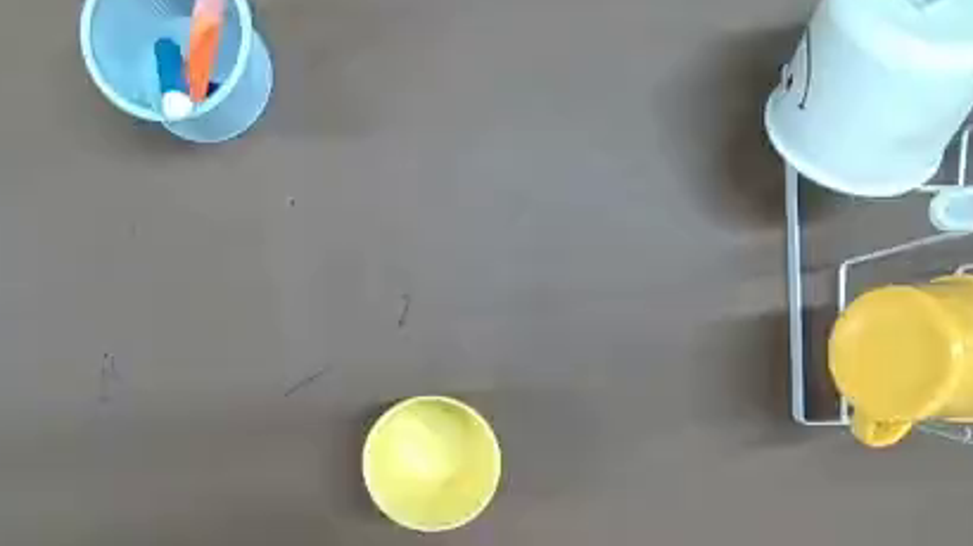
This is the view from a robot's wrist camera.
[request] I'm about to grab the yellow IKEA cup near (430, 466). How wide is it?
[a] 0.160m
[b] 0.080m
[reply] b
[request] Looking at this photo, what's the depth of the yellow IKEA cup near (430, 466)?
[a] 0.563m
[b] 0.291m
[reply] a
